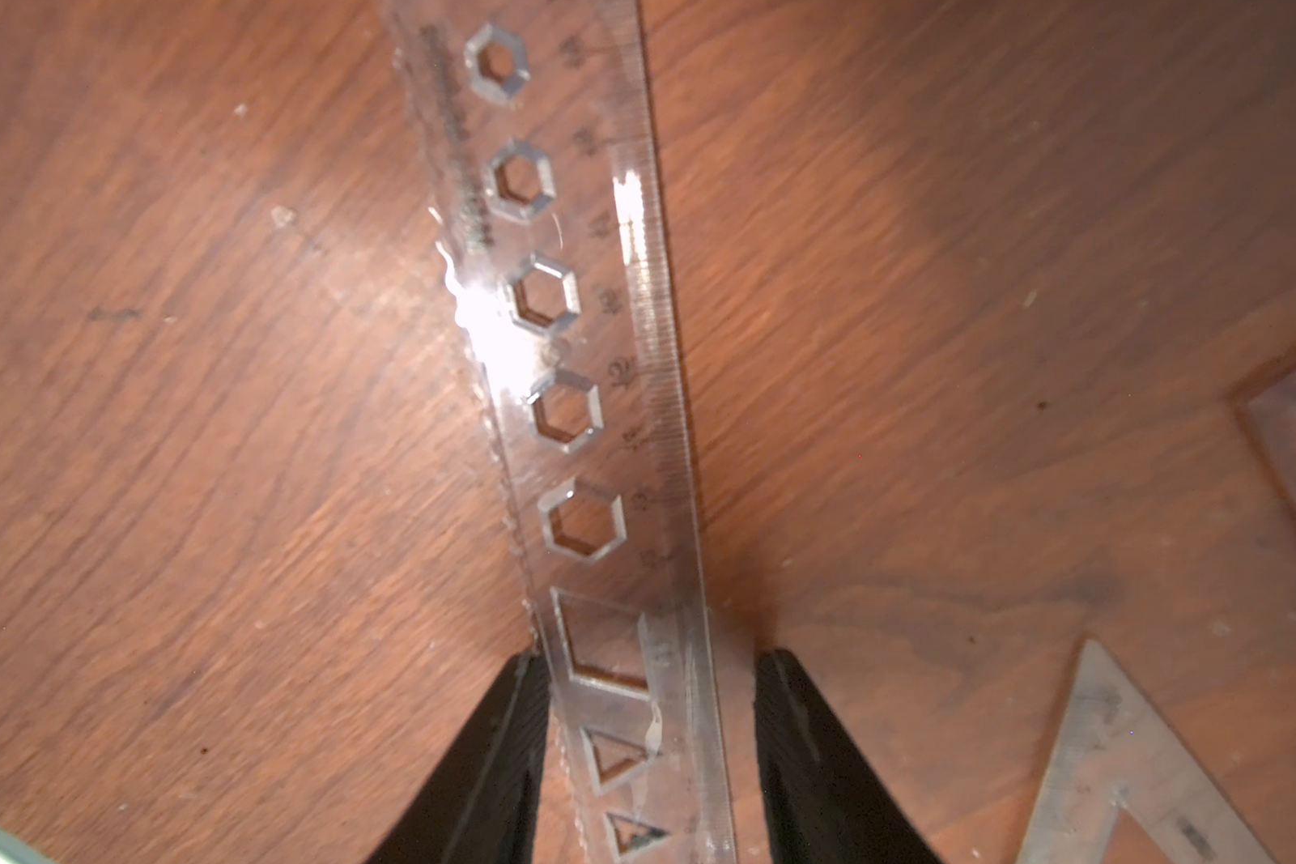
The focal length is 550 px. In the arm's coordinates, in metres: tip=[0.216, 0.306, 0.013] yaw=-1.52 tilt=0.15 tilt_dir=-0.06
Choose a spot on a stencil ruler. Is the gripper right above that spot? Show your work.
Stencil ruler: pixel (634, 278)
Spot straight below the gripper: (665, 665)
Gap right in the picture ≈ -0.006 m
Gap up in the picture ≈ 0.066 m
Picture right, in the arm's axes = (cos(yaw), sin(yaw)) = (cos(-1.52), sin(-1.52)) = (0.051, -0.999)
Picture up, in the arm's axes = (-sin(yaw), cos(yaw)) = (0.999, 0.051)
Move = gap right × picture right + gap up × picture up = -0.006 × (0.051, -0.999) + 0.066 × (0.999, 0.051) = (0.066, 0.009) m
Goal = tip + move = (0.216, 0.306) + (0.066, 0.009) = (0.282, 0.315) m
Distance to move = √(0.066² + 0.009²) = 0.067 m
Lined up (within 0.02 m)? 0.067 ≥ 0.02, so no
